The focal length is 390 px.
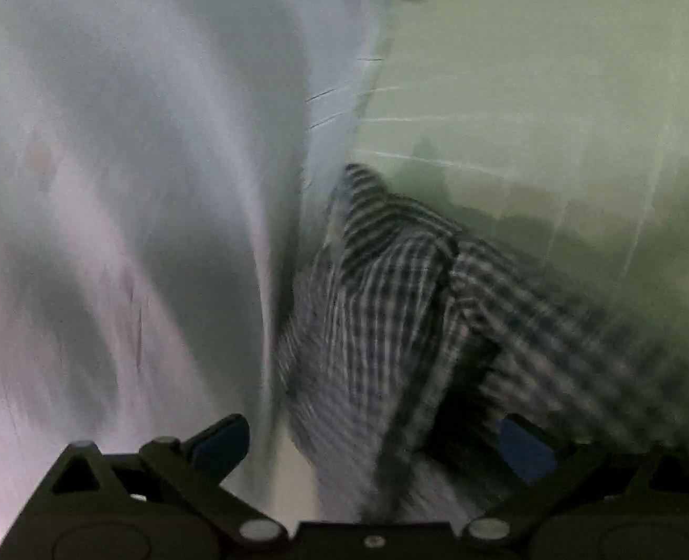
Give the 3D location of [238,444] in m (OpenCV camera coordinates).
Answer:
(-0.035, 0.052, 0.114)

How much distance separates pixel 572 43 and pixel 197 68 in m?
0.375

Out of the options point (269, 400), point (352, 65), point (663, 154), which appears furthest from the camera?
point (269, 400)

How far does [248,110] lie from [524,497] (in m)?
0.450

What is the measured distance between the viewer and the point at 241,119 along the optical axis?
412 mm

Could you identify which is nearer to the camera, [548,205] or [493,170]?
[548,205]

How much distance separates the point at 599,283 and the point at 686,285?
0.041 metres

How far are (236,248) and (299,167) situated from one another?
12.4 cm

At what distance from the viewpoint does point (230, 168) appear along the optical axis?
42.5 cm

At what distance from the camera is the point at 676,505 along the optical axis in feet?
0.137

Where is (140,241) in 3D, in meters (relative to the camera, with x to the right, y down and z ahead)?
(-0.237, -0.049, 0.408)

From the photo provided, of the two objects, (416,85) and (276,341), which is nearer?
(416,85)

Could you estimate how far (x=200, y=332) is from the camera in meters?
0.470

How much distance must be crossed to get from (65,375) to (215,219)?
0.311 meters

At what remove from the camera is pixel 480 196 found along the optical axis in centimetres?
22.4

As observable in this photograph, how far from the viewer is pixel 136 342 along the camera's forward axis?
0.449 metres

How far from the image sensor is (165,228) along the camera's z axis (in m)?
0.417

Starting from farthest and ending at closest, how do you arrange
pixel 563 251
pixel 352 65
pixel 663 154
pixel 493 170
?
pixel 352 65, pixel 493 170, pixel 563 251, pixel 663 154

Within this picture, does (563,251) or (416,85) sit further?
(416,85)

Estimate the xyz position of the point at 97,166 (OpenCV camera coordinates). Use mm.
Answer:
(-278, -134, 363)

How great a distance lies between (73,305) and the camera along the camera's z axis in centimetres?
41.4

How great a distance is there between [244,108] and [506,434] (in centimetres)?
42.4

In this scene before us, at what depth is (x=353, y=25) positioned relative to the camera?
41.7 centimetres
